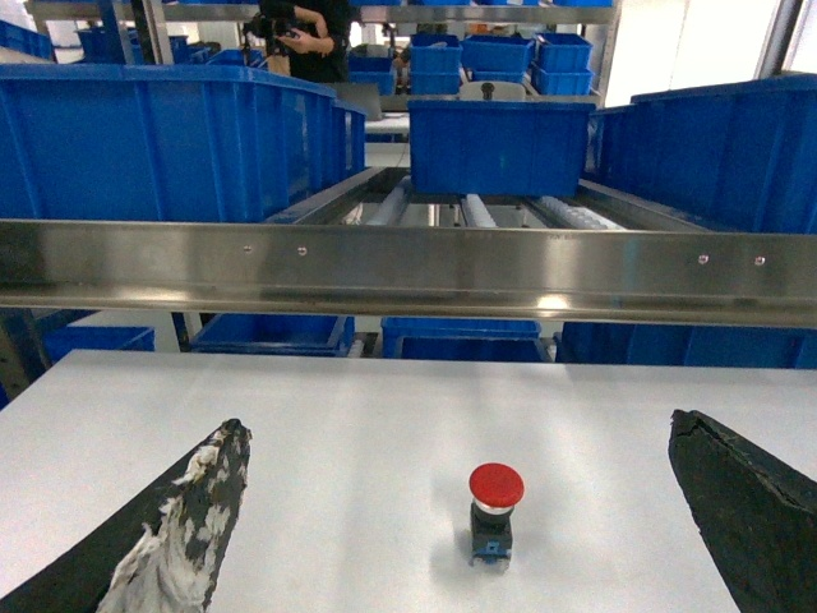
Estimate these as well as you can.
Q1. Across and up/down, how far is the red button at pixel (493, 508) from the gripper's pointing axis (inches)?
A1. 1.7 inches right, 8.8 inches down.

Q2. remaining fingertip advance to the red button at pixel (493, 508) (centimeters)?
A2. 16.2 centimeters.

